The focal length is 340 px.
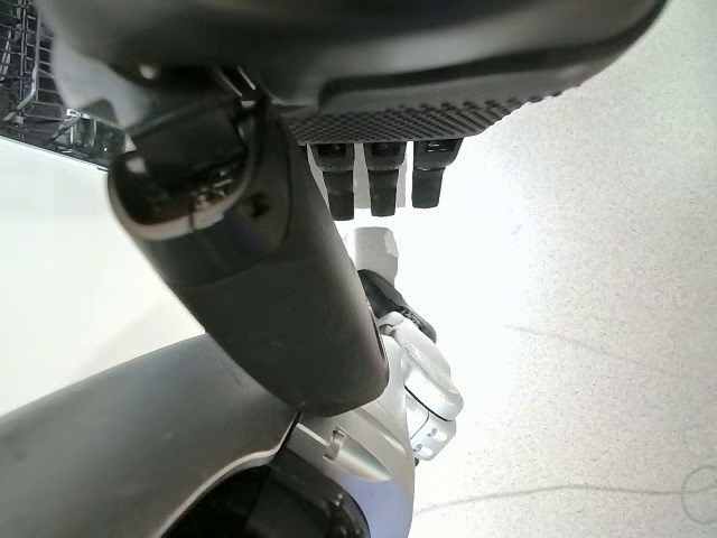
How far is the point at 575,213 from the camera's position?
1.858 ft

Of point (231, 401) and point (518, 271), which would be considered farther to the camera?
point (518, 271)

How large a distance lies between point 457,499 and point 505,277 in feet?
1.341

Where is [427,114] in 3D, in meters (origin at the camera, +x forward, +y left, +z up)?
(0.069, -0.014, 0.034)

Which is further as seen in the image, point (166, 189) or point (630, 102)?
point (630, 102)

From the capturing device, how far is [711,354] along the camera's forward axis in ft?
1.760

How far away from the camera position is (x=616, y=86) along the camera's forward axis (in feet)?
1.820

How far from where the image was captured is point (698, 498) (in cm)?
54.3

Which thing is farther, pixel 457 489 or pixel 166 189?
pixel 457 489

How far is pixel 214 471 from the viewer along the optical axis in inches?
2.55

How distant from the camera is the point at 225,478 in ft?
0.223

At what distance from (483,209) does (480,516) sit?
546 mm

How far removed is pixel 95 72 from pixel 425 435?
29.6cm

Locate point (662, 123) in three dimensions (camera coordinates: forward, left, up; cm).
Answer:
(54.4, -49.5, 25.2)

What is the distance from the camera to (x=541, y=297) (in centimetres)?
57.8

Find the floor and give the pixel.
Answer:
(583,281)

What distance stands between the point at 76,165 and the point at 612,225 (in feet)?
2.526

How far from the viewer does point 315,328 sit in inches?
2.89
